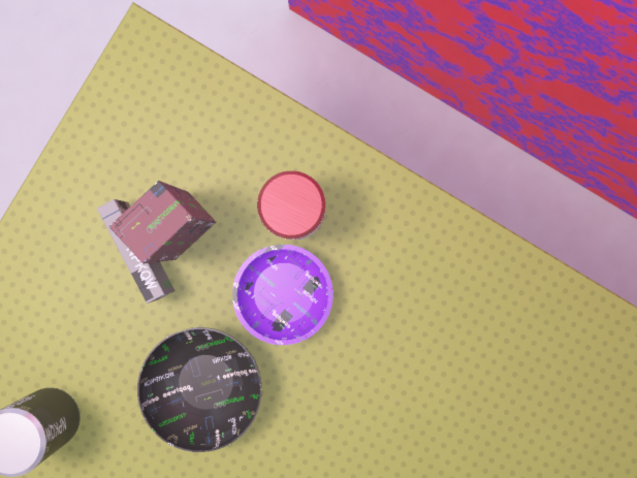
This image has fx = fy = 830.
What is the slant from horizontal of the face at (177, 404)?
Around 35°

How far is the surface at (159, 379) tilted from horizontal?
Around 45°

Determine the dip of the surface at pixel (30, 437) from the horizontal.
Around 0°

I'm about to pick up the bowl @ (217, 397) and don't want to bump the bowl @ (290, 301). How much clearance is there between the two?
Around 14 millimetres

